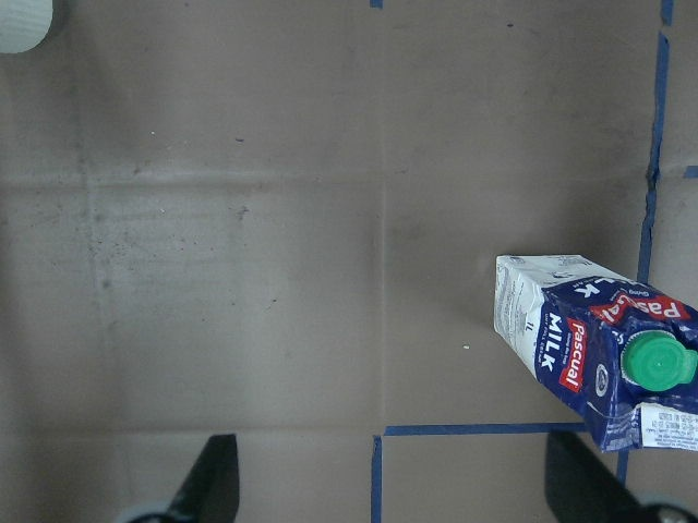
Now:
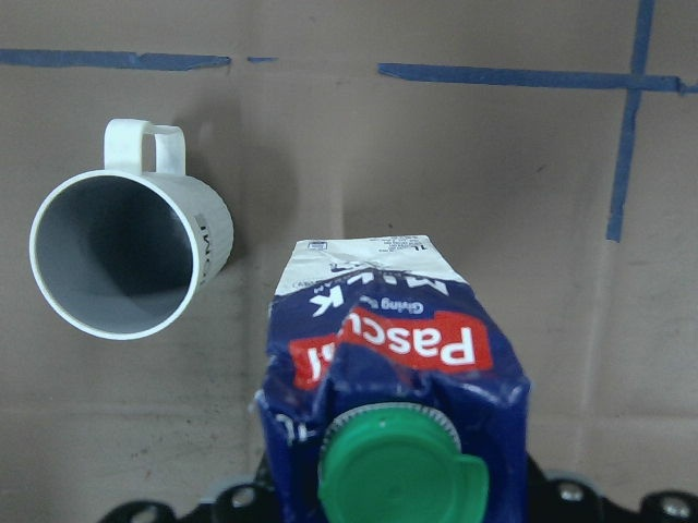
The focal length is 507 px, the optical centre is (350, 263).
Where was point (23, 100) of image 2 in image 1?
out of view
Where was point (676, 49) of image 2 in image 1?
out of view
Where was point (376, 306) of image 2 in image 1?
moved
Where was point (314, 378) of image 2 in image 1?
moved
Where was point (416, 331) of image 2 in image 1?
moved
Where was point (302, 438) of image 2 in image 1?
moved
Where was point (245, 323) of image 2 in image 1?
[74, 98]
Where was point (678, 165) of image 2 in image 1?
out of view
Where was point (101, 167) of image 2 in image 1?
out of view
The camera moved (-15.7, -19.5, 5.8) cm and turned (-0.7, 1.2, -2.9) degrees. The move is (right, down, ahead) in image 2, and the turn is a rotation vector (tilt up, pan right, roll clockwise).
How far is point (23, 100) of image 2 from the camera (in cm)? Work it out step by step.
In image 1: out of view, so can't triangulate
Estimated depth ≈ 31.9 cm
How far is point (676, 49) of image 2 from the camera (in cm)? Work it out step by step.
In image 1: out of view, so can't triangulate
Estimated depth ≈ 31.9 cm
